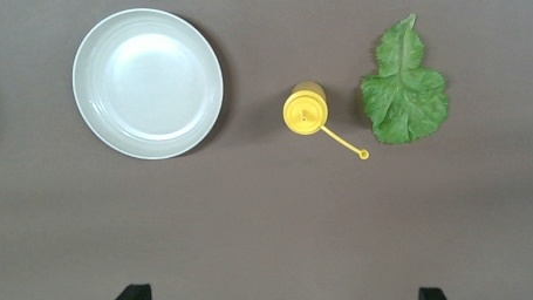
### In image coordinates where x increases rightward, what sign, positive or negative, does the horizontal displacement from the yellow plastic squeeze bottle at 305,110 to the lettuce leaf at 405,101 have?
positive

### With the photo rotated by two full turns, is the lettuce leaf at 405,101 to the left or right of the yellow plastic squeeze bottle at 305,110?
right

